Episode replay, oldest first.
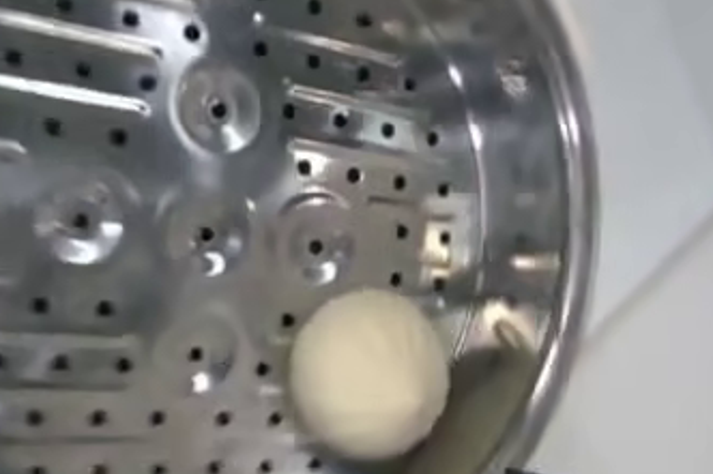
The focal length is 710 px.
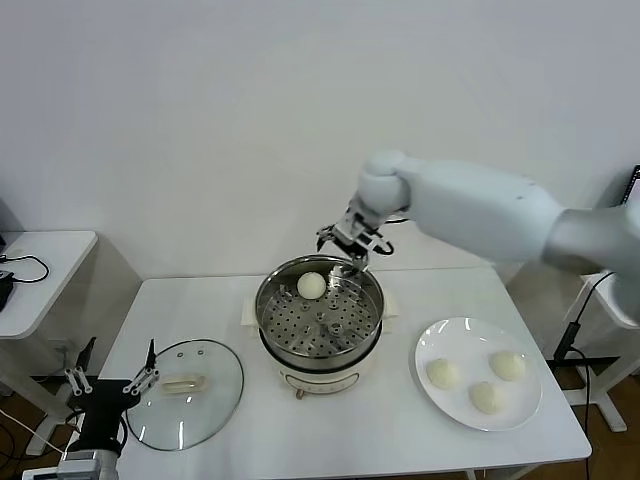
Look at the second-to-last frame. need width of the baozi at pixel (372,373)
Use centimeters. 6.9 cm.
